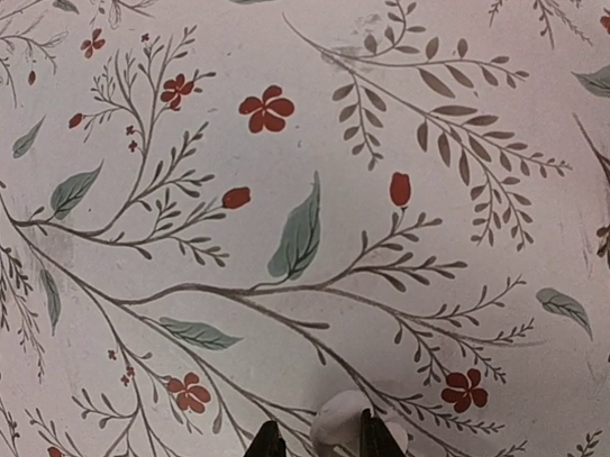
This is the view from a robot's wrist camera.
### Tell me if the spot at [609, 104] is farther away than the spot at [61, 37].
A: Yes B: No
B

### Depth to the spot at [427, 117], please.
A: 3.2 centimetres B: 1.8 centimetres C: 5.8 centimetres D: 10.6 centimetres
D

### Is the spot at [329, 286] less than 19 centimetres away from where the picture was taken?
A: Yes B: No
A

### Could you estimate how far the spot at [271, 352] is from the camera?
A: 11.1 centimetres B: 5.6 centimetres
A

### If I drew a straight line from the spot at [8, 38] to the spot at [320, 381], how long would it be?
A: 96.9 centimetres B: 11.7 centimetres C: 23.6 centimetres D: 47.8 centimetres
C

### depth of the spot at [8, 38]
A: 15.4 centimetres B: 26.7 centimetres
A

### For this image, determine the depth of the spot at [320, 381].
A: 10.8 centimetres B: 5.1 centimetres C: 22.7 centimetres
A

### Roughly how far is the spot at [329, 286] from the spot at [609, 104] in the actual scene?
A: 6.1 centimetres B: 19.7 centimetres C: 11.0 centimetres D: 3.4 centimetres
C

